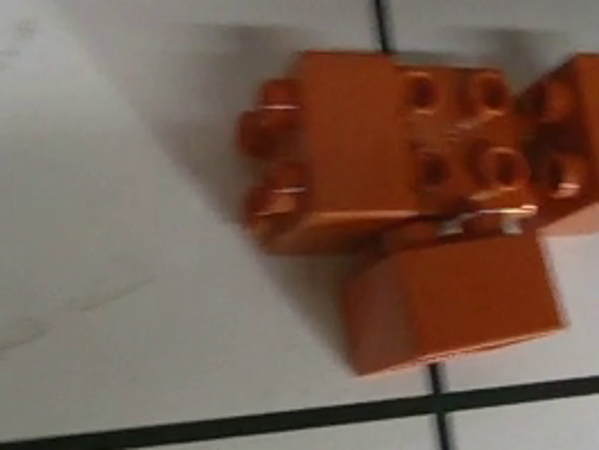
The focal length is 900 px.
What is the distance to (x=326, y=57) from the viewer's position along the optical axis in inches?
6.45

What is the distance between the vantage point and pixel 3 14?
0.589 ft

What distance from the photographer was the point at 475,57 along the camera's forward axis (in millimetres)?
212

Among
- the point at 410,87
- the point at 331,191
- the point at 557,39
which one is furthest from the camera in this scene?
the point at 557,39

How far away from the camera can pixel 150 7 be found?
0.623 feet

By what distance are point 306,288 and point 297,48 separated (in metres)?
0.054

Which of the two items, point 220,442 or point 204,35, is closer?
point 220,442

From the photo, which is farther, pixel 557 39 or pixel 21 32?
pixel 557 39

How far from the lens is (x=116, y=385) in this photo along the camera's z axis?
0.552 feet

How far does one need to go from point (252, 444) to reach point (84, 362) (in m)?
0.036

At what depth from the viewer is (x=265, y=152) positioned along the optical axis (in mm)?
175

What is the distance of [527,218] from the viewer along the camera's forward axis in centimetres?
19.7

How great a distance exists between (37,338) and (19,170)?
33 mm

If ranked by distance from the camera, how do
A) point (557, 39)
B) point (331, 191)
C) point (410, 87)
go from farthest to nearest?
1. point (557, 39)
2. point (410, 87)
3. point (331, 191)

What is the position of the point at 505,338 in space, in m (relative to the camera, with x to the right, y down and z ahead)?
(0.037, 0.020, 0.160)

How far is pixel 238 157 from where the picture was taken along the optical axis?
0.614 feet

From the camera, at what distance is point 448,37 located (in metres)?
0.211

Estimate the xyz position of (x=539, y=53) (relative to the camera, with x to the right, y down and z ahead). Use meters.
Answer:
(0.058, -0.042, 0.218)

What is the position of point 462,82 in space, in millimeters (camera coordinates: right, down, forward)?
(33, -29, 183)

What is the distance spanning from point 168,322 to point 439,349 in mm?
53

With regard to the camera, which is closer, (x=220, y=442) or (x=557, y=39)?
(x=220, y=442)

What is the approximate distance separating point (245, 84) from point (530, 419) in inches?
3.71

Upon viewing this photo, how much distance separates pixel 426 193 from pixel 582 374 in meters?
0.061
